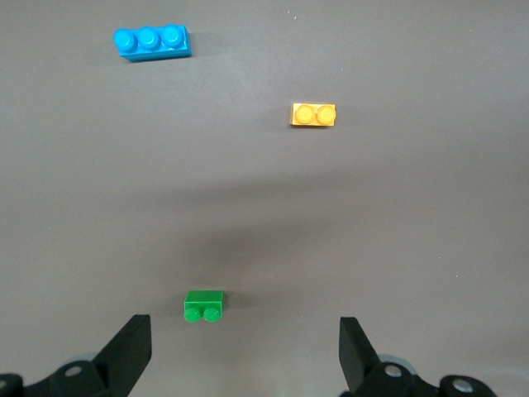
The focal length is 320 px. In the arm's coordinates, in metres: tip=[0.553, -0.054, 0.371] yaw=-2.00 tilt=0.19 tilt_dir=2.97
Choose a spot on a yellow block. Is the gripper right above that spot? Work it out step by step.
Yellow block: at (320, 115)
Spot straight below the gripper: (248, 178)
Gap right in the image ~ 0.106 m
Gap up in the image ~ 0.099 m
Image right, in the arm's axes = (cos(yaw), sin(yaw)) = (cos(-2.00), sin(-2.00)) = (-0.416, -0.909)
Image up, in the arm's axes = (-sin(yaw), cos(yaw)) = (0.909, -0.416)
Move = gap right * image right + gap up * image up = 0.106 * (-0.416, -0.909) + 0.099 * (0.909, -0.416) = (0.046, -0.138) m
Target = tip + move = (0.553, -0.054) + (0.046, -0.138) = (0.599, -0.192) m
Distance to move = sqrt(0.046**2 + (-0.138)**2) = 0.145 m
Lined up (within 0.02 m)? 0.145 >= 0.02, so no
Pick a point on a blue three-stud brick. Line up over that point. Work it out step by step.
Blue three-stud brick: at (147, 43)
Spot straight below the gripper: (248, 178)
Gap right in the image ~ -0.125 m
Gap up in the image ~ 0.196 m
Image right, in the arm's axes = (cos(yaw), sin(yaw)) = (cos(-2.00), sin(-2.00)) = (-0.416, -0.909)
Image up, in the arm's axes = (-sin(yaw), cos(yaw)) = (0.909, -0.416)
Move = gap right * image right + gap up * image up = -0.125 * (-0.416, -0.909) + 0.196 * (0.909, -0.416) = (0.230, 0.032) m
Target = tip + move = (0.553, -0.054) + (0.230, 0.032) = (0.783, -0.022) m
Distance to move = sqrt(0.230**2 + 0.032**2) = 0.232 m
Lined up to begin with (within 0.02 m)? 0.232 >= 0.02, so no
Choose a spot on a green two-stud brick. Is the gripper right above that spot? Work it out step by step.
Green two-stud brick: at (201, 303)
Spot straight below the gripper: (248, 178)
Gap right in the image ~ -0.089 m
Gap up in the image ~ -0.205 m
Image right, in the arm's axes = (cos(yaw), sin(yaw)) = (cos(-2.00), sin(-2.00)) = (-0.416, -0.909)
Image up, in the arm's axes = (-sin(yaw), cos(yaw)) = (0.909, -0.416)
Move = gap right * image right + gap up * image up = -0.089 * (-0.416, -0.909) + (-0.205) * (0.909, -0.416) = (-0.149, 0.166) m
Target = tip + move = (0.553, -0.054) + (-0.149, 0.166) = (0.404, 0.112) m
Distance to move = sqrt((-0.149)**2 + 0.166**2) = 0.223 m
Lined up (within 0.02 m)? 0.223 >= 0.02, so no
